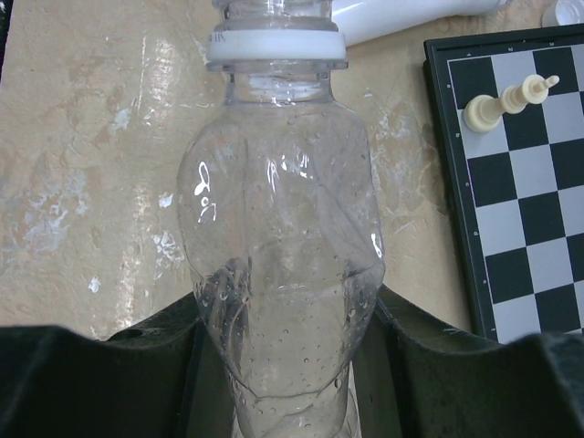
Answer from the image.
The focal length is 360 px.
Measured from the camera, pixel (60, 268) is 22.5 cm away.
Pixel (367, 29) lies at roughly 23.7 cm from the camera.
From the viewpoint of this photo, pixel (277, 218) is 7.2 cm away.
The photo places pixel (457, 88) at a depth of 25.4 cm.
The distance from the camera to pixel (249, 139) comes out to 7.2 cm.
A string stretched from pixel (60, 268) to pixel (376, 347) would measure 21.7 cm.
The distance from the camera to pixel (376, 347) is 9.0 cm.
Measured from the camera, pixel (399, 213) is 26.6 cm away.
